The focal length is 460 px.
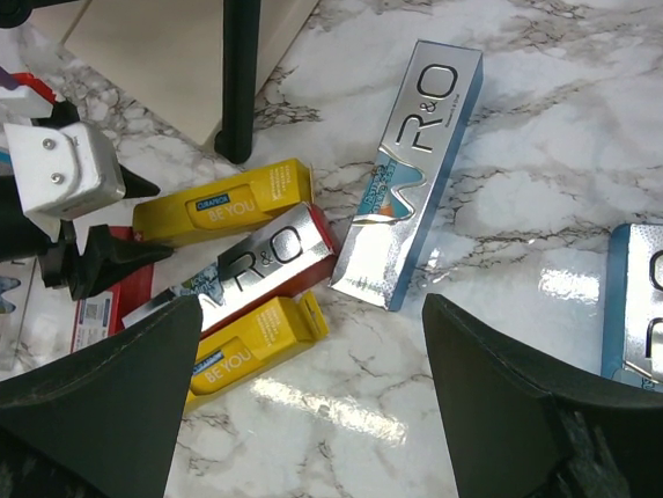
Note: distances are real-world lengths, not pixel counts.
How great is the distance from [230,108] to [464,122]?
177 millimetres

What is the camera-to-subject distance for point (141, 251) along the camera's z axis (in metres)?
0.349

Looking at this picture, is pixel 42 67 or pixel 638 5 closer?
pixel 638 5

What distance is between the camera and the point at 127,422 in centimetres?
9.5

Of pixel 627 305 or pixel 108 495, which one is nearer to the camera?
pixel 108 495

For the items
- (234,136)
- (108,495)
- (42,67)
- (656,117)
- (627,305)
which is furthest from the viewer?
(42,67)

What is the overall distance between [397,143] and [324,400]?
19.8 centimetres

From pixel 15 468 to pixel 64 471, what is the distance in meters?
0.012

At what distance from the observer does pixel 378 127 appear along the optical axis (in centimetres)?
36.2

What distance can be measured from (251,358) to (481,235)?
19.4cm

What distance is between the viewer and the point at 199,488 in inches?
14.74

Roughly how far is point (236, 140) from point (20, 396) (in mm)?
325

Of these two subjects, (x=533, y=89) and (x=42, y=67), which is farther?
(x=42, y=67)

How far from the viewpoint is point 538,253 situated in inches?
12.18

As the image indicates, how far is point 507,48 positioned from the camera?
1.101 ft

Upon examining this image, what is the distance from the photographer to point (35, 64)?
52.2cm

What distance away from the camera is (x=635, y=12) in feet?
1.013

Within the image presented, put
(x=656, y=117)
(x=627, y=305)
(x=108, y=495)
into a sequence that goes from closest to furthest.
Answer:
(x=108, y=495), (x=627, y=305), (x=656, y=117)

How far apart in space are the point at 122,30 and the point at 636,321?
491 millimetres

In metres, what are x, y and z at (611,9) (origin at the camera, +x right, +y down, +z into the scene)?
(0.196, -0.167, 0.314)

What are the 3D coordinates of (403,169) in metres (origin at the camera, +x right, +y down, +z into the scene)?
(0.049, -0.054, 0.310)

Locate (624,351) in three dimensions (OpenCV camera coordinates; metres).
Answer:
(0.162, 0.057, 0.251)

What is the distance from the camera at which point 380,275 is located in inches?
11.95
